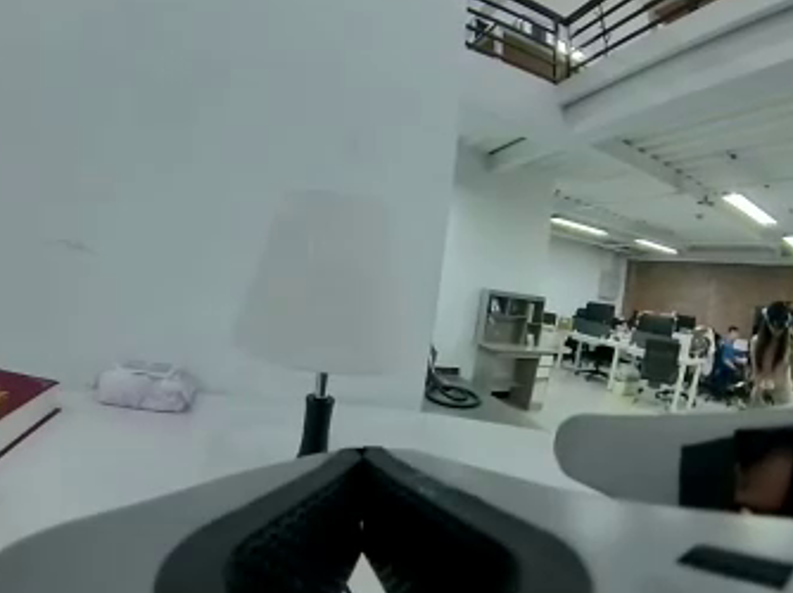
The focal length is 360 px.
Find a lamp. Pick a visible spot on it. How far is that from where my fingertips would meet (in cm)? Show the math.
Where the fingertips would meet: pixel (373, 442), depth ≈ 11.0 cm
Lamp: pixel (324, 290), depth ≈ 33.5 cm
Ahead = object depth - fingertip depth = 33.5 - 11.0 = 22.5 cm
Right of the fingertips ≈ -3.1 cm
Down from the fingertips ≈ -4.1 cm
Straight-line distance = √(ahead² + right² + down²) = √(22.5² + (-3.1)² + (-4.1)²) = 23.1 cm
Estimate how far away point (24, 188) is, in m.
0.590
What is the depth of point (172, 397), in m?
0.574
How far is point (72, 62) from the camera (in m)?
0.591
